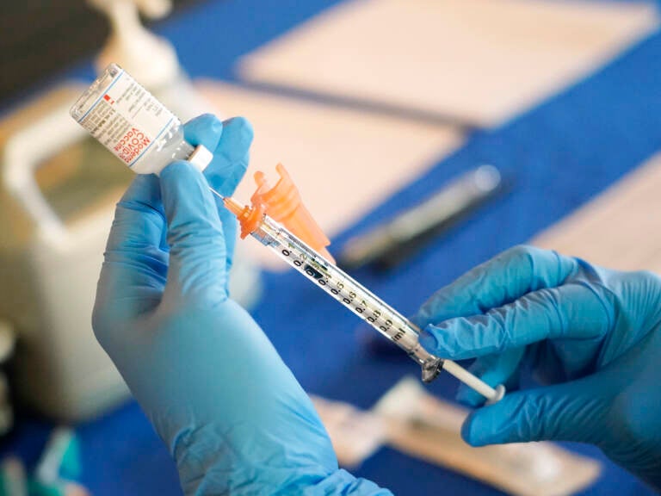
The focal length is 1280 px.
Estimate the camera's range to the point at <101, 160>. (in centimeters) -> It's roughly 70.5 centimeters from the lens.
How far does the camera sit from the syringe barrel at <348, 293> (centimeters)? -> 48.7 centimeters or so.
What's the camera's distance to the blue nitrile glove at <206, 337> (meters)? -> About 0.450 meters from the camera.
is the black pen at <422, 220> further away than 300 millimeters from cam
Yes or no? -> yes
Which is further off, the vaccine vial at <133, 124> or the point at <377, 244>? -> Looks like the point at <377, 244>.
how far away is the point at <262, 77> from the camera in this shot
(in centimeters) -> Its depth is about 97.0 centimeters.
